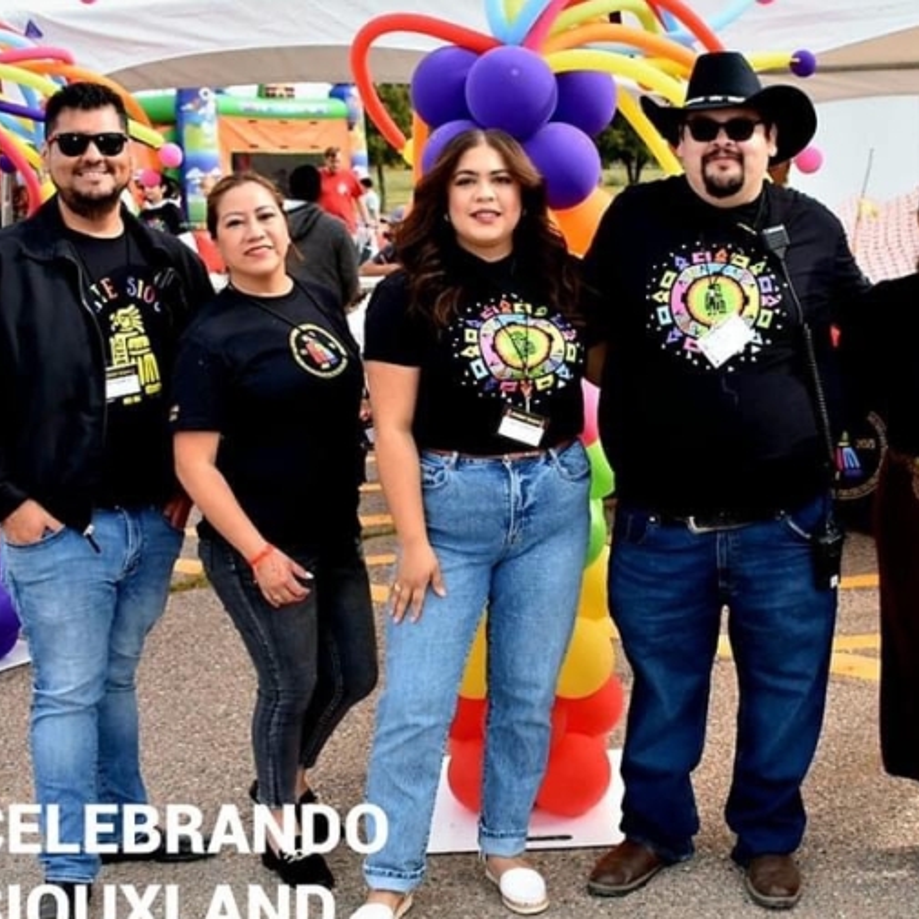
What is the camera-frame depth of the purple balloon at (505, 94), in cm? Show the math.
Edges: (518, 46), (518, 141)
Physical span across the view ≈ 19.6 cm
Span in the image = 141 − 46 = 95 px
Focal length ≈ 1370 px
Depth = focal length × physical span ÷ span in the image = 1370 × 19.6 ÷ 95 = 282.7 cm
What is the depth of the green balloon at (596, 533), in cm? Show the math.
Edges: (591, 499), (586, 568)
Physical span across the view ≈ 16.1 cm
Span in the image = √((591 − 586)² + (568 − 499)²) = 69 px
Depth = focal length × physical span ÷ span in the image = 1370 × 16.1 ÷ 69 = 319.7 cm
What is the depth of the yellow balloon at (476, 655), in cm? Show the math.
Edges: (483, 617), (483, 699)
Physical span across the view ≈ 18.9 cm
Span in the image = 699 − 617 = 82 px
Depth = focal length × physical span ÷ span in the image = 1370 × 18.9 ÷ 82 = 315.8 cm
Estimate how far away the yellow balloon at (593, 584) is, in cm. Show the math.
Edges: (603, 549), (603, 619)
Physical span across the view ≈ 16.4 cm
Span in the image = 619 − 549 = 70 px
Depth = focal length × physical span ÷ span in the image = 1370 × 16.4 ÷ 70 = 321.0 cm
